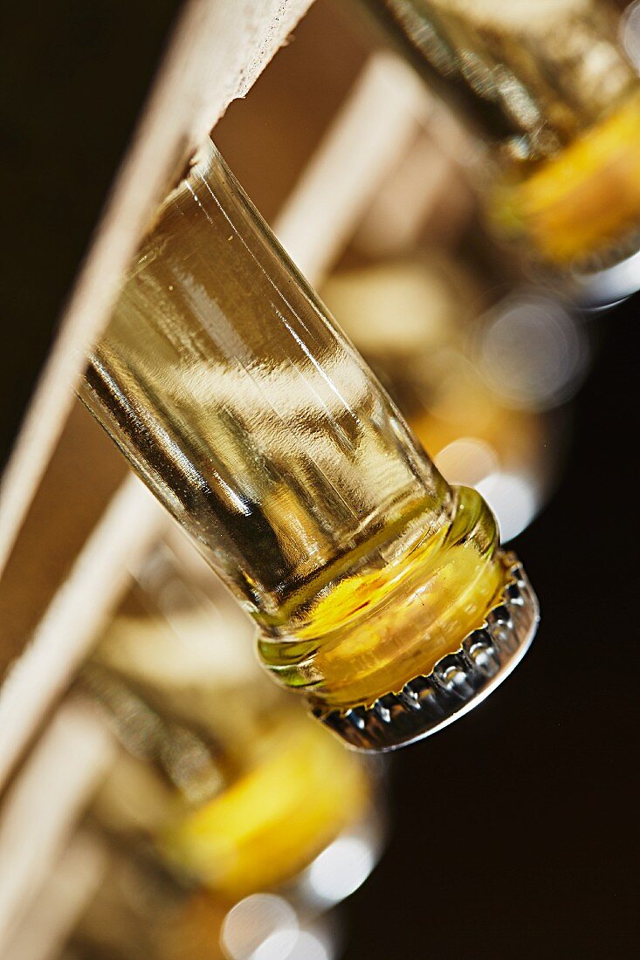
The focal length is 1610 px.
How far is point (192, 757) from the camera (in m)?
0.27
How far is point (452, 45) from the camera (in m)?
0.23
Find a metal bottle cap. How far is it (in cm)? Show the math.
Pixel: (447, 678)
Edges: (353, 747), (537, 608)
Size in pixels = sqrt((537 - 353)^2 + (747 - 608)^2) = 231 px
Actual size: about 2.9 cm
Distance from the camera = focal length * actual size / size in pixels = 1610 * 2.9 / 231 = 20.2 cm
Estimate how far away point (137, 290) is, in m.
0.18
